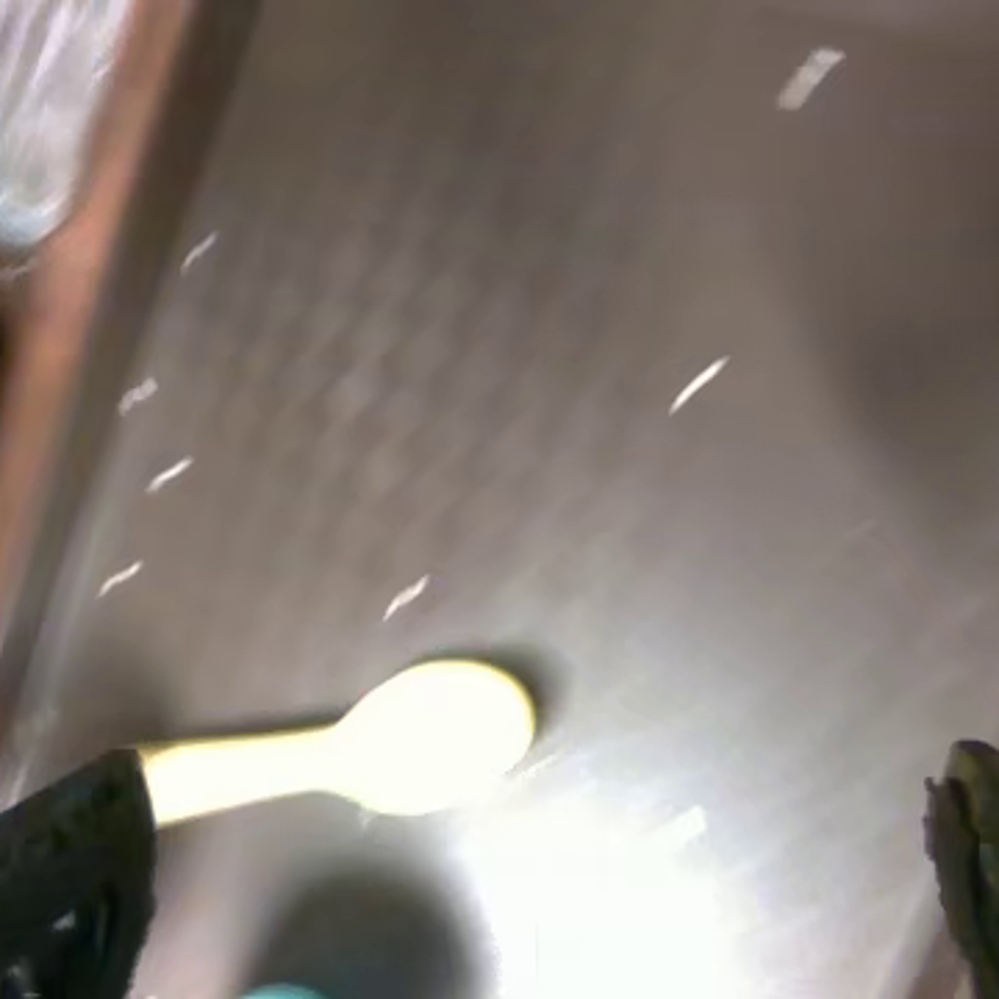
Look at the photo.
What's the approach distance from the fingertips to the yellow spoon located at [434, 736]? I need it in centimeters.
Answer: 12.0
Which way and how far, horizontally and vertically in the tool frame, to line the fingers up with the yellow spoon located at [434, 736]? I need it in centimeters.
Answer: left 2.5; down 8.7
